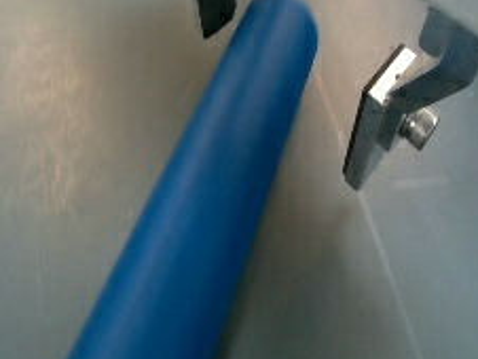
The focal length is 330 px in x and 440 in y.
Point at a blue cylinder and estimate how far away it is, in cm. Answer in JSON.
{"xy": [149, 343], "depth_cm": 9.2}
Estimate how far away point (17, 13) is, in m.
0.199
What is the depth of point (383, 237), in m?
0.148
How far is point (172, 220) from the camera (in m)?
0.106
